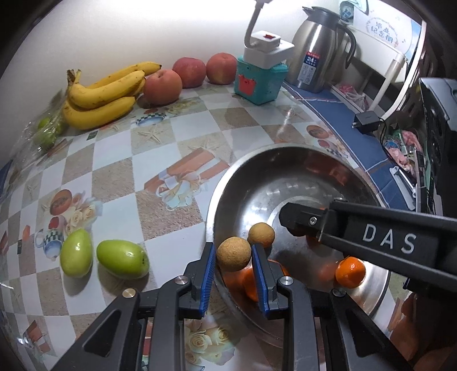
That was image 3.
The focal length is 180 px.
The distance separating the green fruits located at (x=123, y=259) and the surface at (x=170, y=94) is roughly 27.1 centimeters.
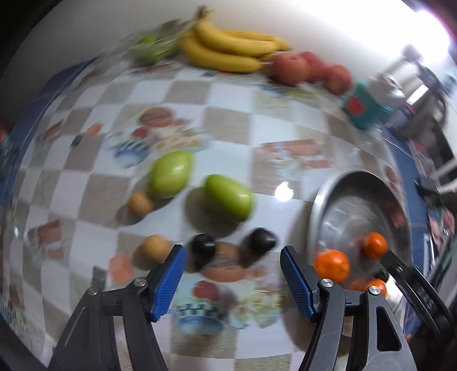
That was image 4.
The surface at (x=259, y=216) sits 18.4 centimeters from the camera.
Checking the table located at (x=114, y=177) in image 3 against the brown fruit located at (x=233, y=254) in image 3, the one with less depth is the brown fruit.
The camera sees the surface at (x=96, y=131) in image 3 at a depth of 22.6 centimeters.
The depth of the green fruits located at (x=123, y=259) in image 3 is 12.1 centimeters.
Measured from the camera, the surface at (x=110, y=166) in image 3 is 19.7 centimeters away.
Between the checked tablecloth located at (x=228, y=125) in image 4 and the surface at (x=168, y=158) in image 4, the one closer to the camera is the surface at (x=168, y=158) in image 4.
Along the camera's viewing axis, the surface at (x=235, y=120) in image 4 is 22.0 centimeters out.
